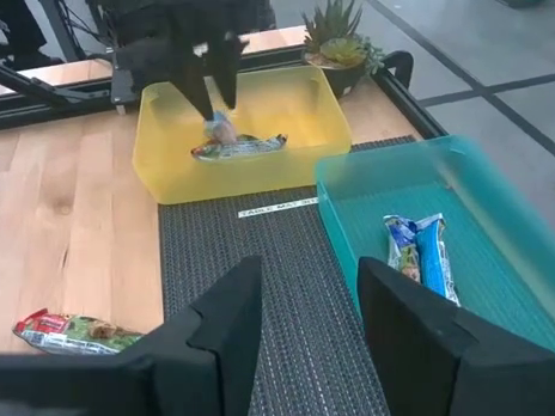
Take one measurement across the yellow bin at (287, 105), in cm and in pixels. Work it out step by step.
Real size ≈ 25.6 cm
Opposite edges: (135, 147), (346, 121)
Size in pixels = √((346 − 135)² + (147 − 121)²) = 213 px
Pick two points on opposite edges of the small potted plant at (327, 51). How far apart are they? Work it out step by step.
Real size ≈ 8.8 cm
Opposite edges: (309, 61), (359, 35)
Size in pixels = √((359 − 309)² + (61 − 35)²) = 56 px
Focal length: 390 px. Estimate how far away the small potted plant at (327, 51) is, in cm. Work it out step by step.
Distance from the camera = focal length × real size ÷ size in pixels = 390 × 8.8 ÷ 56 = 61.3 cm
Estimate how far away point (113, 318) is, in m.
0.376
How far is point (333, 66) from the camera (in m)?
0.578
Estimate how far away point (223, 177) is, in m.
0.457
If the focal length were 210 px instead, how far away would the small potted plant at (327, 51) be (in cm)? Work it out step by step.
Distance from the camera = focal length × real size ÷ size in pixels = 210 × 8.8 ÷ 56 = 33.0 cm
